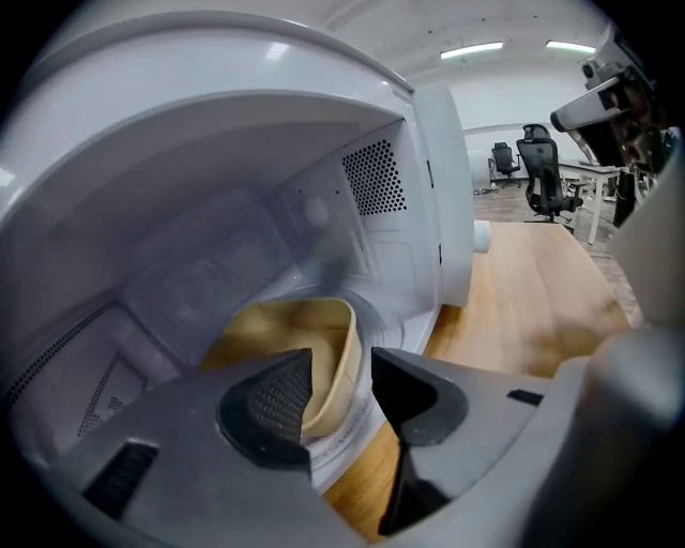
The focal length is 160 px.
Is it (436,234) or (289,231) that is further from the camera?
(289,231)

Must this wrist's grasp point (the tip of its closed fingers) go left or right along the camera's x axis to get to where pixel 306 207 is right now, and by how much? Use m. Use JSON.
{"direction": "left", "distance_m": 0.058}

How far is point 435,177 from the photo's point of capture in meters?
0.13

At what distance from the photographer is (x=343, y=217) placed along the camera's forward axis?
186mm

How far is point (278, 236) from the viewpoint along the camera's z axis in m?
0.32

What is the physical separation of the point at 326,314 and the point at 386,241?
0.10 m

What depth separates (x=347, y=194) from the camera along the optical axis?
16.3 cm

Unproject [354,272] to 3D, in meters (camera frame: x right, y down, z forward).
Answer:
(0.018, 0.002, 0.224)

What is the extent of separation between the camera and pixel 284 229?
29.1 centimetres

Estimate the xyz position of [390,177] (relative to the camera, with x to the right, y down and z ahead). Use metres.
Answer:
(0.040, -0.079, 0.121)

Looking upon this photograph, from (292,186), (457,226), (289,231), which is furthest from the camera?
(289,231)

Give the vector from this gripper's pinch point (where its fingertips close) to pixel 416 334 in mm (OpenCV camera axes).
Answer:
(72, 14, 47)

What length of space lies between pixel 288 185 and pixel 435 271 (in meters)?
0.22

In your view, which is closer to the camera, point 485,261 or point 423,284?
point 423,284

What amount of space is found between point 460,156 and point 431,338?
19.8cm

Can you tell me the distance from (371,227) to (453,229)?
8.6 cm

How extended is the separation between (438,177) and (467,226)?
0.06 metres

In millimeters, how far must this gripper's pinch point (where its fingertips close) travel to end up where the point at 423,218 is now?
118

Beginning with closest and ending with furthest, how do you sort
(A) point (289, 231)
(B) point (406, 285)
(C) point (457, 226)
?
(C) point (457, 226) → (B) point (406, 285) → (A) point (289, 231)

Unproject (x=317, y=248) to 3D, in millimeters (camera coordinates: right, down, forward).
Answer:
(-39, -36, 251)

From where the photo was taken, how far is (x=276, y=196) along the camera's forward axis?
249 millimetres

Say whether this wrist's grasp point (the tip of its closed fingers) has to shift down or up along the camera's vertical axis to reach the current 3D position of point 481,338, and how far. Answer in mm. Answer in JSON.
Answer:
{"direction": "down", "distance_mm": 26}

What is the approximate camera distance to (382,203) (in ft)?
0.47

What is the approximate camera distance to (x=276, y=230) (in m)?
0.31

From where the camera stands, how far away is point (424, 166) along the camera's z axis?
0.366 feet

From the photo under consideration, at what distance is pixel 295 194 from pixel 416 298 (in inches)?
8.40

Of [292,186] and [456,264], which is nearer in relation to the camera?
[456,264]
